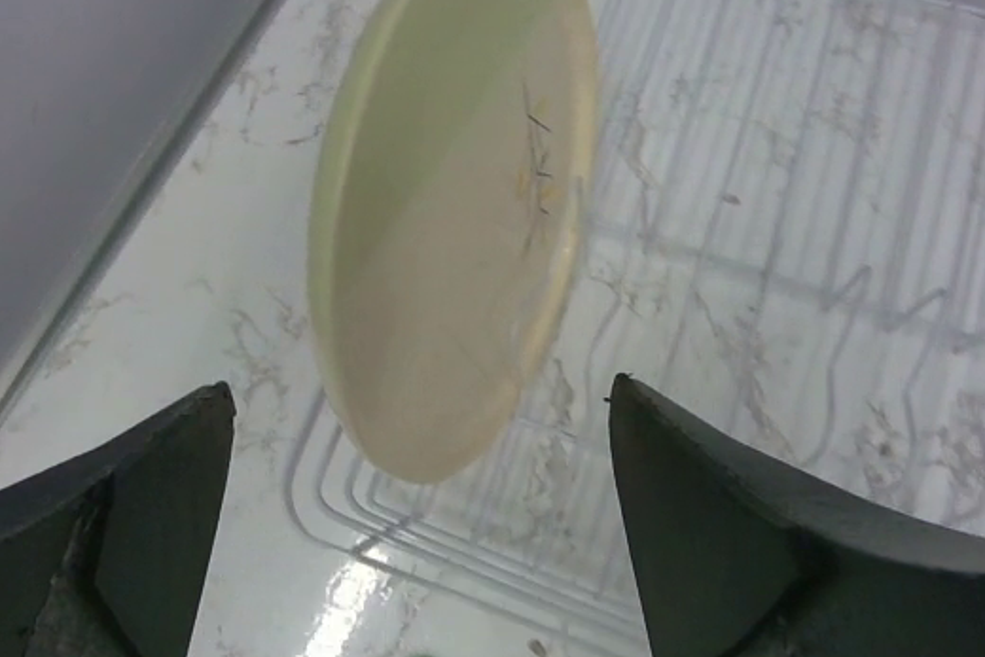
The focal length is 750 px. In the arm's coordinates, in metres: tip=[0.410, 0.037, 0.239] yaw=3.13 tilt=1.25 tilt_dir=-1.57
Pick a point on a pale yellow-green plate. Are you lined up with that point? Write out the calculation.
Pale yellow-green plate: at (457, 159)
Where the gripper would land if lowered vertically: (446, 513)
Gap right in the picture ≈ 0.009 m
Gap up in the picture ≈ 0.098 m
Picture right, in the arm's axes = (cos(yaw), sin(yaw)) = (cos(3.13), sin(3.13)) = (-1.000, 0.012)
Picture up, in the arm's axes = (-sin(yaw), cos(yaw)) = (-0.012, -1.000)
Move = gap right * picture right + gap up * picture up = 0.009 * (-1.000, 0.012) + 0.098 * (-0.012, -1.000) = (-0.010, -0.098) m
New position = tip + move = (0.410, 0.037) + (-0.010, -0.098) = (0.400, -0.061) m
Length of the move = sqrt((-0.010)^2 + (-0.098)^2) = 0.099 m
Lined up (within 0.02 m)? 0.099 >= 0.02, so no
